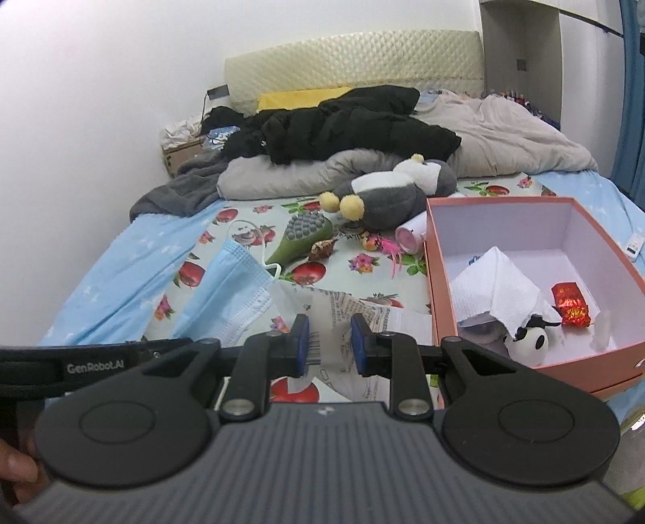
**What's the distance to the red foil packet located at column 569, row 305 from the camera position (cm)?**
34.8 cm

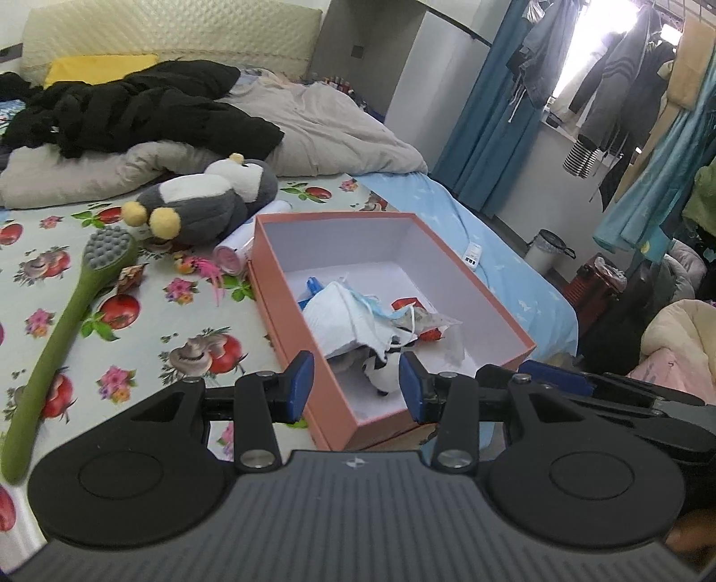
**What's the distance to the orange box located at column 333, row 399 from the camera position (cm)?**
30.4 cm

